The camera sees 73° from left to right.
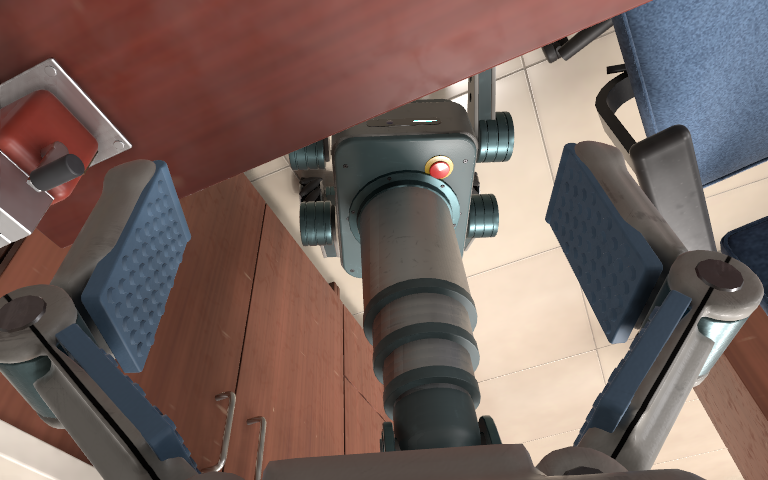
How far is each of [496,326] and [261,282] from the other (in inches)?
38.50

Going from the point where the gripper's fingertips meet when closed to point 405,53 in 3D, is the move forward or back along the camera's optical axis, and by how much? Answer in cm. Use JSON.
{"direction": "forward", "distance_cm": 24.0}

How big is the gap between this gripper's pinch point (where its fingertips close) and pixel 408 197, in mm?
704

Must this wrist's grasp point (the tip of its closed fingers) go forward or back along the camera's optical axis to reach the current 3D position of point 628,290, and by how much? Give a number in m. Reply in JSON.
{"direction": "back", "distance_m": 0.032}

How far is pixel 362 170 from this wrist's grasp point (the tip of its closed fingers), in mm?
727

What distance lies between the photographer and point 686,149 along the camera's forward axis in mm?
536

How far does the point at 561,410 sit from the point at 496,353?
0.568 metres

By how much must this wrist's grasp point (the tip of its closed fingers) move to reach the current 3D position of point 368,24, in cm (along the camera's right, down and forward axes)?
(-0.7, -13.5, 22.5)

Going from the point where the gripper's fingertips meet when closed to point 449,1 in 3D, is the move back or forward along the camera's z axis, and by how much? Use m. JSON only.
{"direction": "forward", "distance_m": 0.218}

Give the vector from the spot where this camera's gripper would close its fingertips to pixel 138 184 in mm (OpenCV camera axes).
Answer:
(-51, 1, -20)

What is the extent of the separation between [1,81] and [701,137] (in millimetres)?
848

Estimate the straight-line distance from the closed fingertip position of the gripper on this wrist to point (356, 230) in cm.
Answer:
79.8

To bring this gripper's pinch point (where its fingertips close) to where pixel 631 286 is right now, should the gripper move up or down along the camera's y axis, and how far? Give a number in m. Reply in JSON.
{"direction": "down", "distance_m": 0.022}

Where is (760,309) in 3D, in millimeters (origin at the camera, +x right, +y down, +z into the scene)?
(1053, 194, 1463)

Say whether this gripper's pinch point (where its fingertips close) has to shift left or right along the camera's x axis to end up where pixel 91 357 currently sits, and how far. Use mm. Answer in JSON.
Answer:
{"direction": "left", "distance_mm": 43}

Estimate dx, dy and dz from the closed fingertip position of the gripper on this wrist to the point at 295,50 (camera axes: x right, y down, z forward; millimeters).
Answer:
(-59, -120, 233)

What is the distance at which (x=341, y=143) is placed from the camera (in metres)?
0.825

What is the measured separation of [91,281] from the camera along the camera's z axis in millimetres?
95

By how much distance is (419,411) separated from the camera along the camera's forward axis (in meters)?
0.597

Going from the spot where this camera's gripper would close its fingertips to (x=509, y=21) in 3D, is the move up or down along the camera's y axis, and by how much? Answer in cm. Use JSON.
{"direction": "up", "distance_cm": 13.9}
